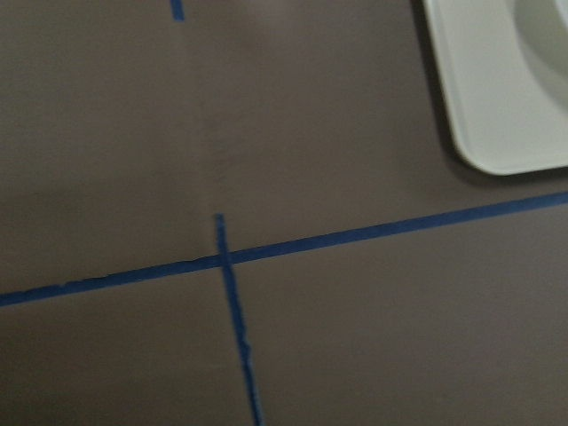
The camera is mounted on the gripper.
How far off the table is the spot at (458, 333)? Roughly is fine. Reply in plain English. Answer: It's 0 cm up.
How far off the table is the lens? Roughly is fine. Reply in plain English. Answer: The camera is at 34 cm.
